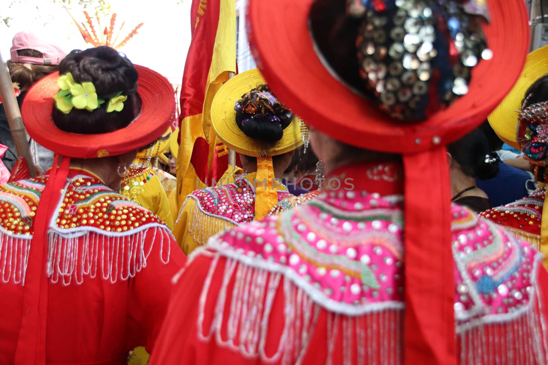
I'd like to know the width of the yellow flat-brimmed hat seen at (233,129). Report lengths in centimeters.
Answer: Looks like 28.4 cm.
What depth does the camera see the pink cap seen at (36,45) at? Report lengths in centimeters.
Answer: That's 214.7 cm.
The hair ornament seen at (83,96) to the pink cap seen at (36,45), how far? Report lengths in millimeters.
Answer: About 865 mm apart.
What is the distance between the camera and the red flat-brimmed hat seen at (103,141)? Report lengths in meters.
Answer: The red flat-brimmed hat seen at (103,141) sits about 1.429 m away.
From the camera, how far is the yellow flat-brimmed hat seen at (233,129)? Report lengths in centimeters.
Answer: That's 204.9 cm.
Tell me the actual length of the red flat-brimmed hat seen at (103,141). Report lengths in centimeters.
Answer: Estimated 33.6 cm.
